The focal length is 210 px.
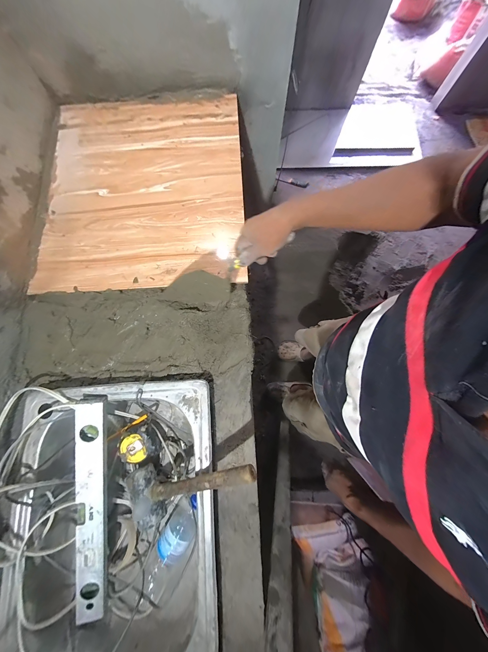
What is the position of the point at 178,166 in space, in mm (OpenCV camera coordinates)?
(-188, -453, 598)

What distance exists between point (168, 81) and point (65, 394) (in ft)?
3.003

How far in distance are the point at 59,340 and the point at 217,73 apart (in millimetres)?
871

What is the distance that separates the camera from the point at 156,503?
471mm

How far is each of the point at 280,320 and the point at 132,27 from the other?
1325mm

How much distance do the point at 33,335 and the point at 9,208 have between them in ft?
1.015

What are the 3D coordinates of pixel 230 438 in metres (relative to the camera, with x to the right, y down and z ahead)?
(-0.030, 0.251, 0.470)

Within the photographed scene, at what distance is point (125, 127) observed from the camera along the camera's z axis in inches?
24.89

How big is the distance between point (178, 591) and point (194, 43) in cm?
132.2

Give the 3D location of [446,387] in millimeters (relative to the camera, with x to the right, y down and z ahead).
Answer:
(175, 54, 182)

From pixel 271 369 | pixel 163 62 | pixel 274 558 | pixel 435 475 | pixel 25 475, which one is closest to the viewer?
pixel 435 475

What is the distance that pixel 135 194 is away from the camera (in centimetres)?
57.9

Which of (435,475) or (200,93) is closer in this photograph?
(435,475)

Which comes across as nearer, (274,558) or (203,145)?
(274,558)

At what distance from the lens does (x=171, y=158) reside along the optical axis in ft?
1.982

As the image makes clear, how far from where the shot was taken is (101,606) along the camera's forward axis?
45.5cm

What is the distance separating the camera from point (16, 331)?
508mm

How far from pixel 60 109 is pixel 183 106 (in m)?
0.378

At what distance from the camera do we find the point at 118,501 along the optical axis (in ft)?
1.654

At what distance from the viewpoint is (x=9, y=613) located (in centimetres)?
39.7

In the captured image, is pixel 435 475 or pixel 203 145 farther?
pixel 203 145

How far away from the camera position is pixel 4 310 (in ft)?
1.585

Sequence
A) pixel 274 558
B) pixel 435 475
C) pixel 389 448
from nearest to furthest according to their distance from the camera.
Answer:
pixel 435 475 < pixel 389 448 < pixel 274 558
